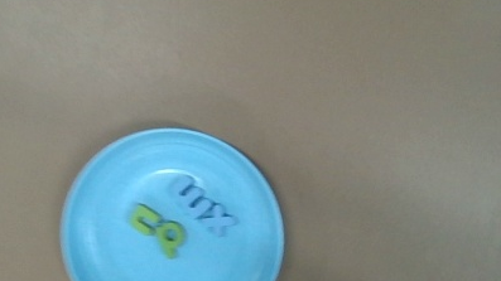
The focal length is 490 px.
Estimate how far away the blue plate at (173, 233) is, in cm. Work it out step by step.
Physical size ≈ 20.1 cm
Edge pixels: (62, 246), (282, 226)
Size in pixels = √((282 − 62)² + (246 − 226)²) = 221 px
Distance from the camera = focal length × physical size ÷ size in pixels = 490 × 20.1 ÷ 221 = 44.6 cm
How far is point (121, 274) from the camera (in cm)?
46.7
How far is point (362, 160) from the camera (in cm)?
44.5
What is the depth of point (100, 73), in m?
0.460
